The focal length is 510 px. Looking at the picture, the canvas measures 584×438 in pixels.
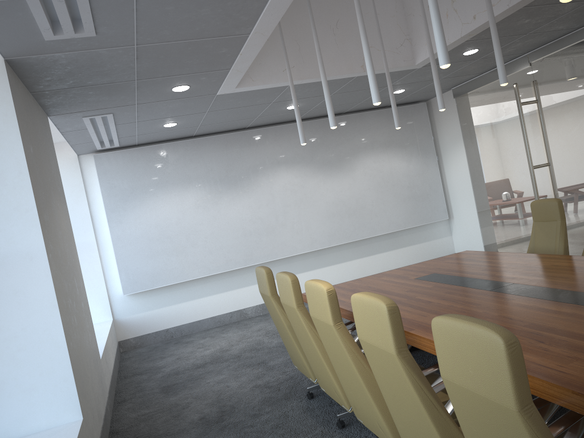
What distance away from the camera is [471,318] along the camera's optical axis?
6.03 ft

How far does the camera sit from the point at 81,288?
5.57m

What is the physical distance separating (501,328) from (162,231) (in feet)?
25.6

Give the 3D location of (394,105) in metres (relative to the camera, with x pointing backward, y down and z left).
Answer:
(-6.57, -1.48, -1.34)

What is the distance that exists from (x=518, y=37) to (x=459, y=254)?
301cm

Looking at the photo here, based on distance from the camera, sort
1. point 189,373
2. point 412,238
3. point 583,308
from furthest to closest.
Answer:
point 412,238
point 189,373
point 583,308

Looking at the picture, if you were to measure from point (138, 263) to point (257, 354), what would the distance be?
9.90 ft

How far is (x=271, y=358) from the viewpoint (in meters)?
6.67

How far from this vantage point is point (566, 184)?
7.72 metres

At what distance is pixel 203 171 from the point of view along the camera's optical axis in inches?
360

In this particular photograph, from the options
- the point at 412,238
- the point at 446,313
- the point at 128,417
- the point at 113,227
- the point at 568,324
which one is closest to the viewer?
the point at 568,324

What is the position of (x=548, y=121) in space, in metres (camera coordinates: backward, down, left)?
(-7.78, -1.50, -3.95)

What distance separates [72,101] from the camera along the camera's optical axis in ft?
18.0

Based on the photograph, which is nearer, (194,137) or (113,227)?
(113,227)

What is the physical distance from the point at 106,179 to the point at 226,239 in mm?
2298

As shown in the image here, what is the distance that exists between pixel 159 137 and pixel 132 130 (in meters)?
1.03

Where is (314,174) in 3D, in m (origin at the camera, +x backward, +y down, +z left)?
(-9.75, -0.85, -0.43)

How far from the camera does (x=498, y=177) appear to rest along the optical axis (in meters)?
9.10

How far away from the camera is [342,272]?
33.1ft

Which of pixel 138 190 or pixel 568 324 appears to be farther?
pixel 138 190

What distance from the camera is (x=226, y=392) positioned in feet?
18.8

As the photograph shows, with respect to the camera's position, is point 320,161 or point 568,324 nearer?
point 568,324

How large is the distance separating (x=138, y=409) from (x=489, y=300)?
406 cm
